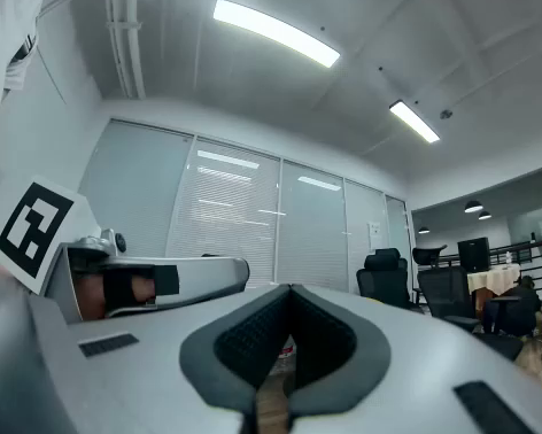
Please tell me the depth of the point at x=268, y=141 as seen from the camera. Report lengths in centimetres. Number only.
216.9
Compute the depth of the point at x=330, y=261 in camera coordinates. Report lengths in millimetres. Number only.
2111
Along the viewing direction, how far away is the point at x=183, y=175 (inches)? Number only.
66.8
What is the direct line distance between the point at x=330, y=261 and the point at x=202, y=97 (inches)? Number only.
107.9
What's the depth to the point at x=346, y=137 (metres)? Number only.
2.791
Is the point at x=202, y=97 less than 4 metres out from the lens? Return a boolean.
true
